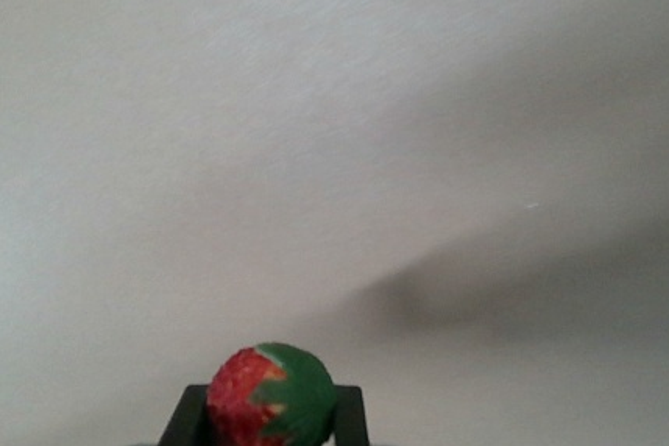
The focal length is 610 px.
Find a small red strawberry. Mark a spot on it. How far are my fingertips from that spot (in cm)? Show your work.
Where the fingertips would meet: at (276, 421), depth ≈ 16.4 cm
Small red strawberry: at (272, 395), depth ≈ 12.9 cm
Ahead = object depth − fingertip depth = 12.9 − 16.4 = -3.5 cm
Right of the fingertips ≈ 0.1 cm
Down from the fingertips ≈ -1.8 cm
Distance = √(ahead² + right² + down²) = √((-3.5)² + 0.1² + (-1.8)²) = 3.9 cm
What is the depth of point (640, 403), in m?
0.20
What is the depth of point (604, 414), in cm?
21.0
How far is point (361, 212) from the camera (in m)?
0.22
